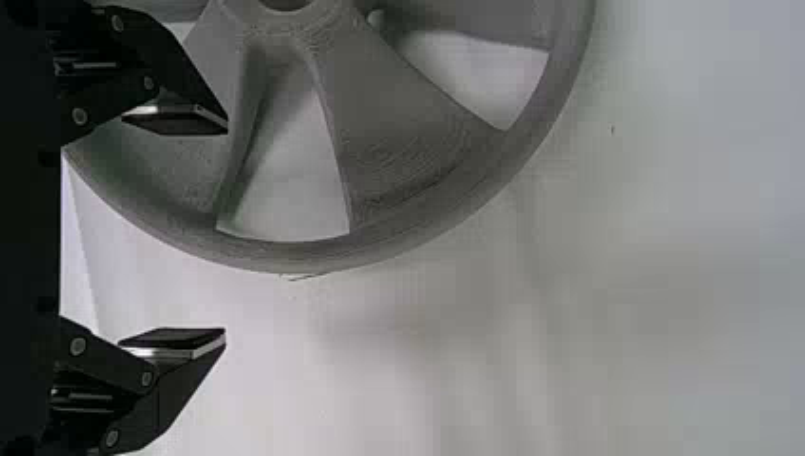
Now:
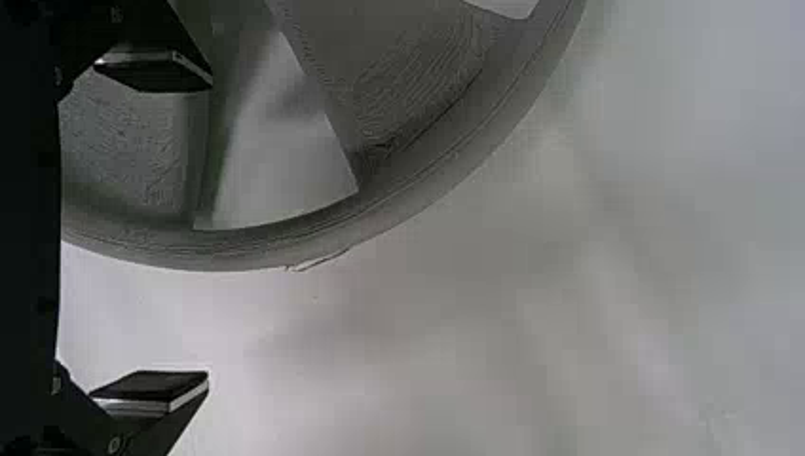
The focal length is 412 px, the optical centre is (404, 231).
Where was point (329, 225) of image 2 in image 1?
[319, 258]
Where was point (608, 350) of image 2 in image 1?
[516, 395]
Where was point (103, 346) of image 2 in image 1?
[128, 303]
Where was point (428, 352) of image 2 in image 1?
[377, 365]
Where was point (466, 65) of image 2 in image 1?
[450, 156]
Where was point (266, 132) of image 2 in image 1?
[290, 166]
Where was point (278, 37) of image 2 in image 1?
[314, 98]
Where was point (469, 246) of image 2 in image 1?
[427, 290]
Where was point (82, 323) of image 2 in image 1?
[115, 282]
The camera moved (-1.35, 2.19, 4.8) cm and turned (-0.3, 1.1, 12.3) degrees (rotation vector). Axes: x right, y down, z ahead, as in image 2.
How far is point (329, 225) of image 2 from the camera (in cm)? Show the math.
In image 1: (319, 258)
Lens distortion: small
With the camera's turn undone = (319, 258) rotated by (0.3, -1.1, -12.3) degrees = (318, 274)
Disparity in y = 274 − 225 = 49 px
Pixels from centre = 274 − 231 = 43 px
Depth = (focal length × move down − pixels from centre × move ahead) / disparity = (412 × 2.19 − 43 × 4.8) / 49 = (902.28 − 206.4) / 49 = 695.88 / 49 = 14.2 cm
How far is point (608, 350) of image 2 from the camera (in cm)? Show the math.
In image 1: (516, 395)
Lens distortion: small
With the camera's turn undone = (516, 395) rotated by (0.3, -1.1, -12.3) degrees = (539, 365)
Disparity in x = 539 − 608 = -69 px
Pixels from centre = 539 − 404 = 135 px
Depth = (focal length × move right − pixels from centre × move ahead) / disparity = (412 × (-1.35) − 135 × 4.8) / (-69) = (-556.2 − 648) / (-69) = -1204.2 / (-69) = 17.5 cm
